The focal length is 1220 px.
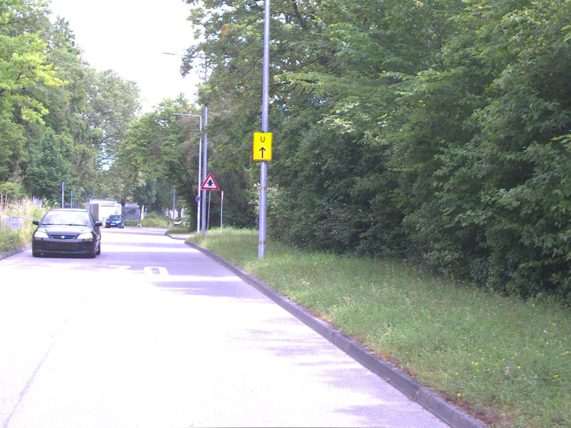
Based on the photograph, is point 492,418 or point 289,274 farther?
point 289,274

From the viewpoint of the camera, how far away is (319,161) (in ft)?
88.7

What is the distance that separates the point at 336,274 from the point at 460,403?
1202cm

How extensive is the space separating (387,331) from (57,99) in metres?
64.3

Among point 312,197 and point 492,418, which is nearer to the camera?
point 492,418

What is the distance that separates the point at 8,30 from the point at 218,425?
6219 centimetres

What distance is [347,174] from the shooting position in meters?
27.4

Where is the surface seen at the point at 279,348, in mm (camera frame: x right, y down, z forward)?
(-60, 1396, 12783)

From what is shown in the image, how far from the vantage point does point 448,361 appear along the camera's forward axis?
10.2 metres

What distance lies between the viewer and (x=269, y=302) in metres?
19.0

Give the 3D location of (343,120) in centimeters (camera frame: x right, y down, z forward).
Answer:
(119, -192, 2527)

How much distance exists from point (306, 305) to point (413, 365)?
6437 millimetres

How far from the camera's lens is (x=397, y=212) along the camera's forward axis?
25.1m

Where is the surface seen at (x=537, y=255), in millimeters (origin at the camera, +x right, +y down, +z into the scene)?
(3317, 541, 16090)

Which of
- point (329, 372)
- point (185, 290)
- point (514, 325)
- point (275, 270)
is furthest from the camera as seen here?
point (275, 270)

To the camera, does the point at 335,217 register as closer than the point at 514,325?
No

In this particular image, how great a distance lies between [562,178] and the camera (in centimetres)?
1373

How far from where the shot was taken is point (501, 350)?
9.84 metres

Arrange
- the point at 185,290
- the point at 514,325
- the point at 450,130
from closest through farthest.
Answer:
the point at 514,325 → the point at 450,130 → the point at 185,290

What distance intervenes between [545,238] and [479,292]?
1.77 m

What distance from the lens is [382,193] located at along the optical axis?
26.1 m

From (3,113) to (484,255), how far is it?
51.6m

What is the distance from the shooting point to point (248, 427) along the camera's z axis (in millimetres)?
8189
